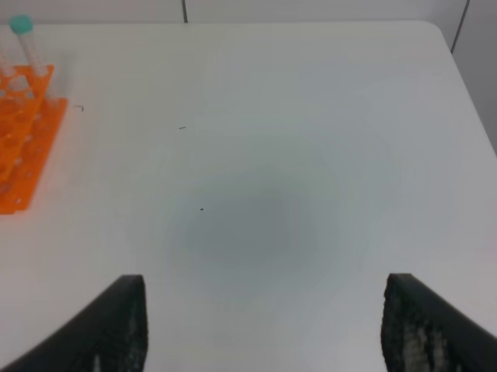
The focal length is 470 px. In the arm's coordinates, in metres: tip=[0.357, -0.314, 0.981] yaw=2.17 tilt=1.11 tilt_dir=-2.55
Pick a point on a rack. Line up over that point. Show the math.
Rack: at (23, 139)
Spot straight below the gripper: below the image
Offset right in the image ~ -0.212 m
Offset up in the image ~ 0.273 m
Image right, in the arm's axes = (cos(yaw), sin(yaw)) = (cos(2.17), sin(2.17)) = (-0.564, 0.826)
Image up, in the arm's axes = (-sin(yaw), cos(yaw)) = (-0.826, -0.564)
Move = offset right * image right + offset up * image up = -0.212 * (-0.564, 0.826) + 0.273 * (-0.826, -0.564) = (-0.106, -0.329) m
Goal = tip + move = (0.357, -0.314) + (-0.106, -0.329) = (0.251, -0.643) m
Distance to move = sqrt((-0.106)**2 + (-0.329)**2) = 0.346 m
Lined up already (within 0.02 m)? 0.346 >= 0.02, so no
